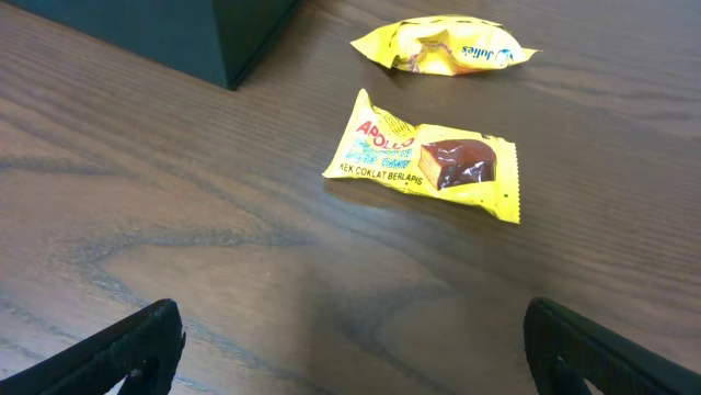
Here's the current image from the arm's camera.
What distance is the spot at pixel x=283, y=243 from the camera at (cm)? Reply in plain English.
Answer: The spot at pixel x=283, y=243 sits 18.7 cm from the camera.
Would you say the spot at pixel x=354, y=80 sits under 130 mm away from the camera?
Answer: no
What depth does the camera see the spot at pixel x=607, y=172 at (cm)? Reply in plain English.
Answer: The estimated depth of the spot at pixel x=607, y=172 from the camera is 24.1 cm.
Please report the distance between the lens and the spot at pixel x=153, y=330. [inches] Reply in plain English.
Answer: The spot at pixel x=153, y=330 sits 3.4 in from the camera.
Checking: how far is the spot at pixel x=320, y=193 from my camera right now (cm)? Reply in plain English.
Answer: Relative to the camera, the spot at pixel x=320, y=193 sits at a depth of 20.3 cm.
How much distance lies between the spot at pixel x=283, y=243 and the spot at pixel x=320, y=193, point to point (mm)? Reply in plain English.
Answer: A string stretched from the spot at pixel x=283, y=243 to the spot at pixel x=320, y=193 would measure 36 mm.
